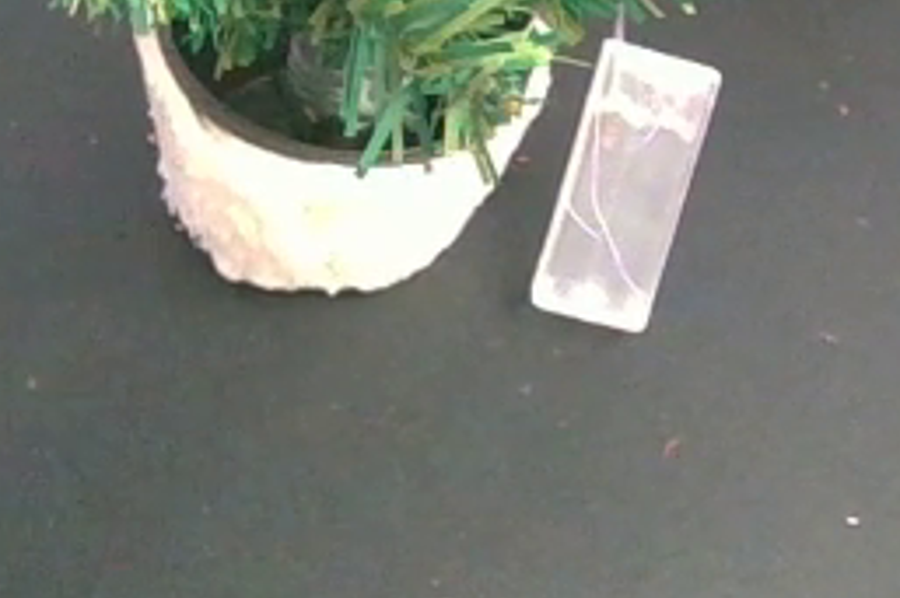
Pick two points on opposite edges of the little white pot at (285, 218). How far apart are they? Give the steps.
Physical size ~ 7.9 cm
Opposite edges: (157, 141), (442, 251)
Size in pixels = sqrt((442 - 157)**2 + (251 - 141)**2) = 305 px
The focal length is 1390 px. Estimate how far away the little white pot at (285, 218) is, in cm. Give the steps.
Distance = focal length * physical size / size in pixels = 1390 * 7.9 / 305 = 36.0 cm
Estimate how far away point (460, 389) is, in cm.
36.6
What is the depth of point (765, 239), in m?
0.43
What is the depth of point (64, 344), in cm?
34.3
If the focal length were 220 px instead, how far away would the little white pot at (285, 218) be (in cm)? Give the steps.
Distance = focal length * physical size / size in pixels = 220 * 7.9 / 305 = 5.7 cm
